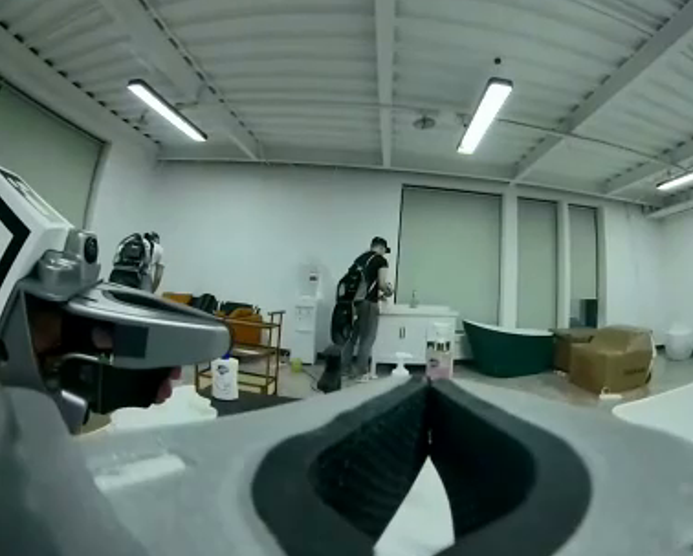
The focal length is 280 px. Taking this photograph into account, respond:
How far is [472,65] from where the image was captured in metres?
1.727

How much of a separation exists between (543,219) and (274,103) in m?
4.268

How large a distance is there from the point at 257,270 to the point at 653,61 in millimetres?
4953

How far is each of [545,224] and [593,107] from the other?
8.080 ft

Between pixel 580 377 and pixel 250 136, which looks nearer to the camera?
pixel 580 377

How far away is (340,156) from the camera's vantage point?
12.635 feet

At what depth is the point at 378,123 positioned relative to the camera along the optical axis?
2974mm

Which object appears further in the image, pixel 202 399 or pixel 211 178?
pixel 211 178

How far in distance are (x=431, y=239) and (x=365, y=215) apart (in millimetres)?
1043

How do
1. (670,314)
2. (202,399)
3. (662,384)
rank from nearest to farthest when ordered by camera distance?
(202,399) < (662,384) < (670,314)

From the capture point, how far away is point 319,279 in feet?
12.734

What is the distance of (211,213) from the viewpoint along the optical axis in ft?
14.170

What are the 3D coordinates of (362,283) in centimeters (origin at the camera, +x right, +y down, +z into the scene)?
(16.4, 6.1, 304.2)

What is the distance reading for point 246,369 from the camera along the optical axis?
130.65 inches

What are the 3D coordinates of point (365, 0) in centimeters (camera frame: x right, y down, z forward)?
(0.2, -182.7, 135.8)

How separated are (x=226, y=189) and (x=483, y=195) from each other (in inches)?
159.87

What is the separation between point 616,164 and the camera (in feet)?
8.240

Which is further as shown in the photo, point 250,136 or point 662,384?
point 250,136

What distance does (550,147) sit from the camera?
94.57 inches

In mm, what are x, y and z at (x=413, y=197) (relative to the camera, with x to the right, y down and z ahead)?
(980, -1218, 3996)

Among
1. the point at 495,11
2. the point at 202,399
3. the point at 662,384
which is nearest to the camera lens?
the point at 202,399

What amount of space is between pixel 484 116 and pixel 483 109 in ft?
0.376

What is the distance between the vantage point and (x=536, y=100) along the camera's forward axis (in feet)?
6.233
